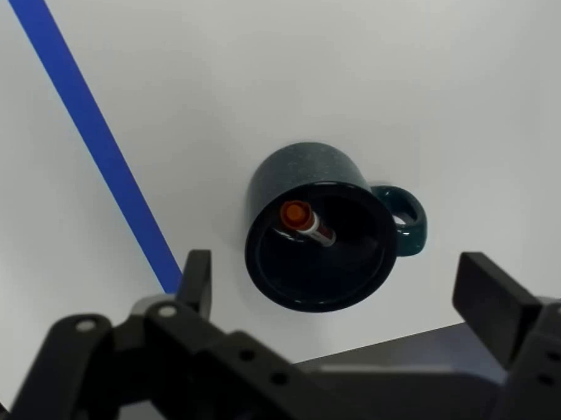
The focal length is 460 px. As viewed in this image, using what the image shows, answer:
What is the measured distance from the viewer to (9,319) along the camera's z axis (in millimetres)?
423

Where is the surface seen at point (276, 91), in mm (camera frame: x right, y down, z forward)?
(-3, -88, 340)

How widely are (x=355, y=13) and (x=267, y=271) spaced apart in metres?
0.19

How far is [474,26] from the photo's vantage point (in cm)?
33.0

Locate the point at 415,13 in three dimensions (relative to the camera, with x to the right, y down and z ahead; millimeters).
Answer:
(92, -135, 323)

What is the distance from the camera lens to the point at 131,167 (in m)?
0.36

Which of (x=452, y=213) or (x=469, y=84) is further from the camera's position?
(x=452, y=213)

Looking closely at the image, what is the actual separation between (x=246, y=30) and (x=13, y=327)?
0.36 m

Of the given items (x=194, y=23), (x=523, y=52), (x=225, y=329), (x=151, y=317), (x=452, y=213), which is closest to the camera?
(x=151, y=317)

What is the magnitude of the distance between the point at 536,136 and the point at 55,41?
1.202 ft

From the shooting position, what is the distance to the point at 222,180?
0.37 meters

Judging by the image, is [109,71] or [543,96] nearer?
[109,71]

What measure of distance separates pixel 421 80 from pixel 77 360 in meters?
0.32

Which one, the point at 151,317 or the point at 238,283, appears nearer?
the point at 151,317

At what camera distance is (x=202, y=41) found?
32.0 cm

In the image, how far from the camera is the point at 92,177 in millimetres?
362

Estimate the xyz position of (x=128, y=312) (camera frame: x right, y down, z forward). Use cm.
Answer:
(-14.6, 9.8, 42.6)

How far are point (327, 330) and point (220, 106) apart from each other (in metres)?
0.24

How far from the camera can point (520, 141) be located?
14.63 inches

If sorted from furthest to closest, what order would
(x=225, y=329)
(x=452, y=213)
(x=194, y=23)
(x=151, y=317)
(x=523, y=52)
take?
1. (x=225, y=329)
2. (x=452, y=213)
3. (x=523, y=52)
4. (x=194, y=23)
5. (x=151, y=317)

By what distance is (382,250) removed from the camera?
307 mm

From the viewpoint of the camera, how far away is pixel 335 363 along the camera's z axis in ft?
1.58

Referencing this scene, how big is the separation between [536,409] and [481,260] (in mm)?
80
